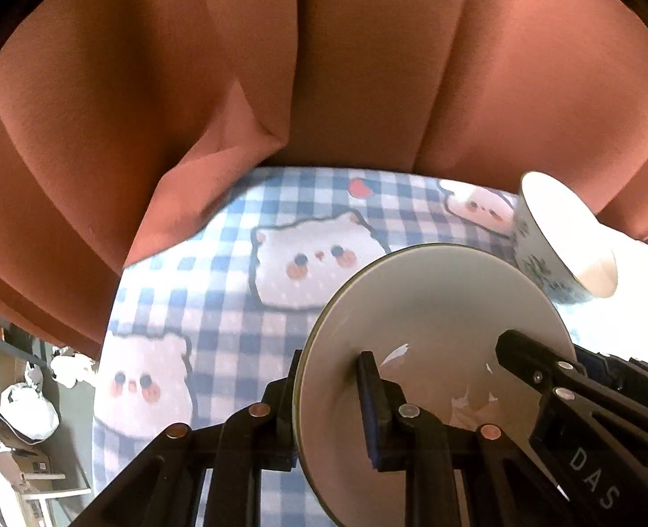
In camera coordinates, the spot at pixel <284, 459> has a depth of 0.059 m.
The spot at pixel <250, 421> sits 0.066 m from the camera.
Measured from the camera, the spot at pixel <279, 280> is 0.191 m away.
